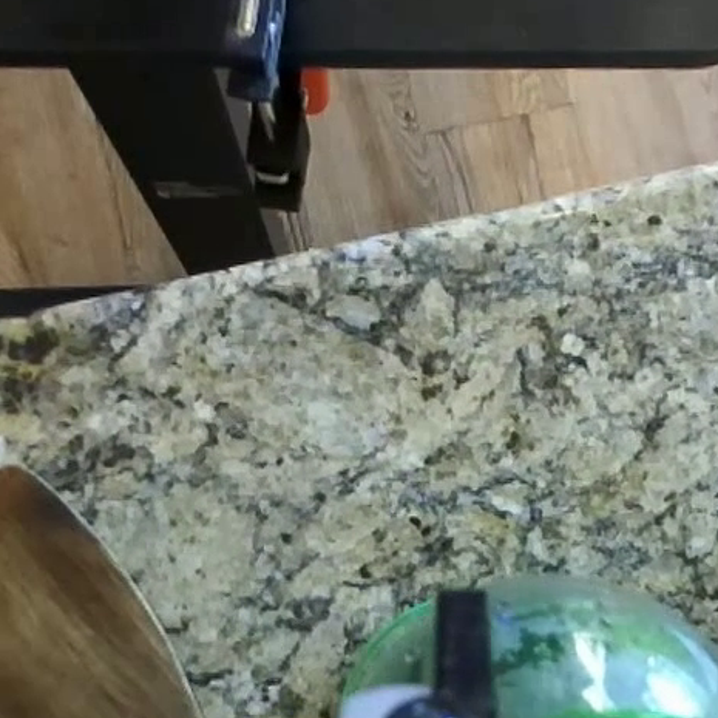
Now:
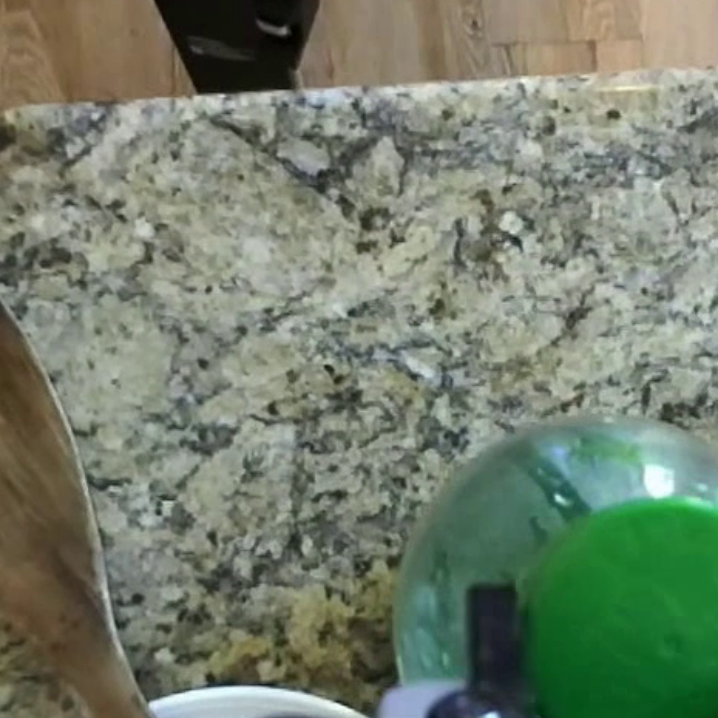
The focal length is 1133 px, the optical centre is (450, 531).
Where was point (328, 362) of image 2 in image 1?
[412, 514]
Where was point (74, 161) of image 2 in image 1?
[122, 354]
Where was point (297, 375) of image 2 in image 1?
[384, 534]
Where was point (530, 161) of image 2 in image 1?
[580, 279]
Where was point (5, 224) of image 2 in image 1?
[61, 430]
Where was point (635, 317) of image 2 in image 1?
[712, 418]
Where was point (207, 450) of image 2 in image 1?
[305, 625]
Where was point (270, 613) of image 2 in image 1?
out of view
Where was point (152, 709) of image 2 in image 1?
out of view
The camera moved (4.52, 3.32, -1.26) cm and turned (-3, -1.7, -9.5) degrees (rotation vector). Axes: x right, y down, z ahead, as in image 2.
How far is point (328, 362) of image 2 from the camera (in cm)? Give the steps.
In image 1: (412, 514)
Lens distortion: small
Corrected for the turn = (412, 514) rotated by (3, 1.7, 9.5) degrees = (454, 452)
Parallax in x = 454 - 328 = 126 px
Pixels from centre = 454 - 450 = 4 px
Depth = (focal length * move right - pixels from centre * move ahead) / parallax = (1133 * 4.52 - 4 * (-1.26)) / 126 = (5121.16 - (-5.04)) / 126 = 5126.2 / 126 = 40.7 cm
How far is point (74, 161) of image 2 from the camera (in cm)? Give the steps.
In image 1: (122, 354)
Lens distortion: small
Corrected for the turn = (122, 354) rotated by (3, 1.7, 9.5) degrees = (193, 245)
Parallax in x = 193 - 74 = 119 px
Pixels from centre = 193 - 450 = -257 px
Depth = (focal length * move right - pixels from centre * move ahead) / parallax = (1133 * 4.52 - (-257) * (-1.26)) / 119 = (5121.16 - 323.82) / 119 = 4797.34 / 119 = 40.3 cm
